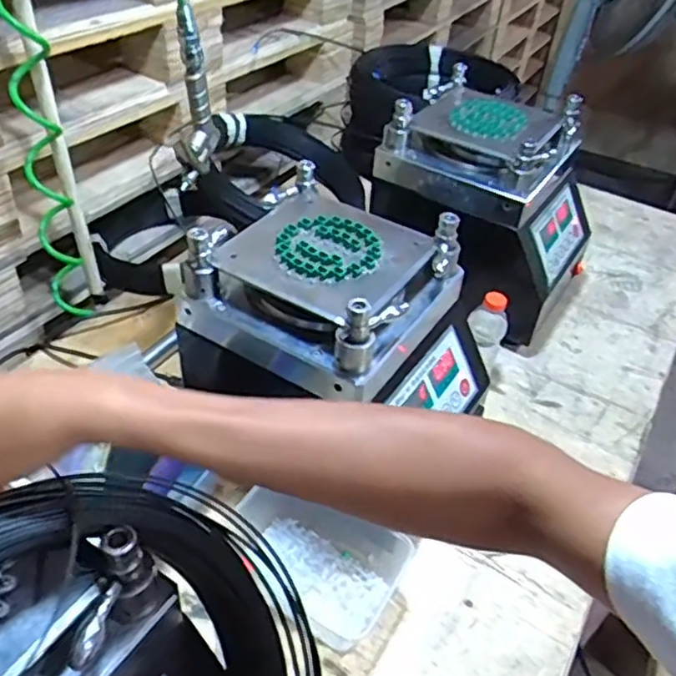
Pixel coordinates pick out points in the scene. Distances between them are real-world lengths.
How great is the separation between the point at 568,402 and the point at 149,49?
82.6cm

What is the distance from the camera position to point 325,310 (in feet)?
1.91

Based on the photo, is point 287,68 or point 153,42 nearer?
point 153,42

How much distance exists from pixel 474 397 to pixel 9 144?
67.3 centimetres

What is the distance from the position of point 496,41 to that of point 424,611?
2.03m

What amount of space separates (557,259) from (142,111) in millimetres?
674

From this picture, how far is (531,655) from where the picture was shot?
2.098ft

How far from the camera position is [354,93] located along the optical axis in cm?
128.9

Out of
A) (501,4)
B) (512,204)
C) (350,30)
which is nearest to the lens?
(512,204)

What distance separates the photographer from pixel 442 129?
2.823 ft

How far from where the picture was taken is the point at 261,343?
0.62m

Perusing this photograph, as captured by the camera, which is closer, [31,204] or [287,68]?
[31,204]

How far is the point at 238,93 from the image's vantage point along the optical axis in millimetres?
1367

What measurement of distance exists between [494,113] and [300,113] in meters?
0.63

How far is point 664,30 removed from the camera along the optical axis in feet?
6.17

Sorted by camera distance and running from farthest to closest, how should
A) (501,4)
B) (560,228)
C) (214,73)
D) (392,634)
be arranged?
(501,4) > (214,73) > (560,228) > (392,634)

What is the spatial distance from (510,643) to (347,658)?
162 millimetres

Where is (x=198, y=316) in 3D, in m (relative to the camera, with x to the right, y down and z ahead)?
(-0.138, -0.021, 0.651)

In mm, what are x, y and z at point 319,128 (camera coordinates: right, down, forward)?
(-40, -446, 1397)

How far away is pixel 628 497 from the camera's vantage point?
0.34m

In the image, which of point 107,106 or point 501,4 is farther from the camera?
point 501,4

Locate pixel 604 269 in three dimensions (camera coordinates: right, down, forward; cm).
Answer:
(46.8, -11.9, 115.5)

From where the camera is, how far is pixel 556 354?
96.5cm
